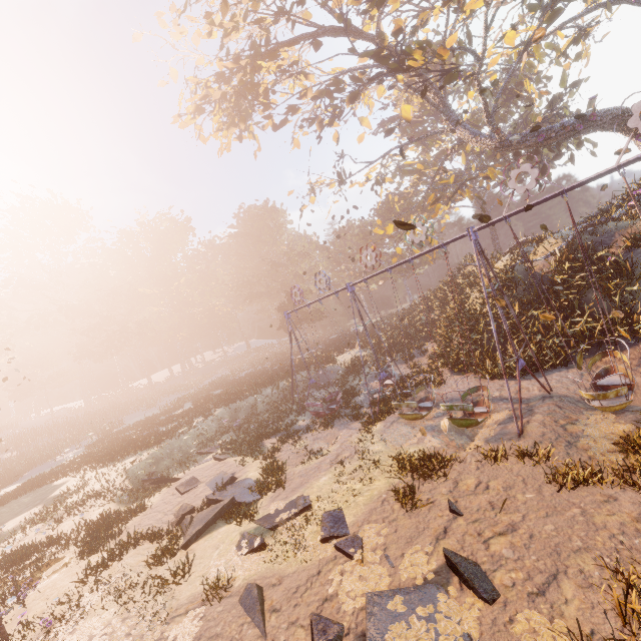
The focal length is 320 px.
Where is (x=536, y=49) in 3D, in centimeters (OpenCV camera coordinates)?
(1370, -1720, 2034)

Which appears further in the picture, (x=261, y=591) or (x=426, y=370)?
(x=426, y=370)

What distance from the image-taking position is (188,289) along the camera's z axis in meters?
65.1

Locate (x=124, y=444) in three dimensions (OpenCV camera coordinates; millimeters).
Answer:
(-14720, 9299, 24094)

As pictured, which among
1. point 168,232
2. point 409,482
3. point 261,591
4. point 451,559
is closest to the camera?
point 451,559

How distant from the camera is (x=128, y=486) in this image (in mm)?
16625

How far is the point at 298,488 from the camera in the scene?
1096cm

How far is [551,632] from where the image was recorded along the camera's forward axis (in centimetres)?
447

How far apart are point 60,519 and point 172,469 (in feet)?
16.5

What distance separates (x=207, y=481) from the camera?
573 inches

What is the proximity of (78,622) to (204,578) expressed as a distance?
3358 mm

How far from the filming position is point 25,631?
799cm

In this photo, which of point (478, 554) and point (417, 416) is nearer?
point (478, 554)

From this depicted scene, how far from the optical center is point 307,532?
8523mm

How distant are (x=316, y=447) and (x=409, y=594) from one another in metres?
8.95

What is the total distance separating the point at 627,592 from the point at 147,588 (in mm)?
10208

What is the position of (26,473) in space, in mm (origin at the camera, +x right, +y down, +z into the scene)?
(-27172, 14118, 29625)

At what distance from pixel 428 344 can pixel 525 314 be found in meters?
10.4

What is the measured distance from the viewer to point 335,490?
10031mm

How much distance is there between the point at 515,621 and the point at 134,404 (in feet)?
186

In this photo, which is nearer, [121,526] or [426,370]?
[121,526]

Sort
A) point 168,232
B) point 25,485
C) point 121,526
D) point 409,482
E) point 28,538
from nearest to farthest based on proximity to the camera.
point 409,482, point 121,526, point 28,538, point 25,485, point 168,232

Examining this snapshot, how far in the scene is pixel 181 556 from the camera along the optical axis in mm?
9547
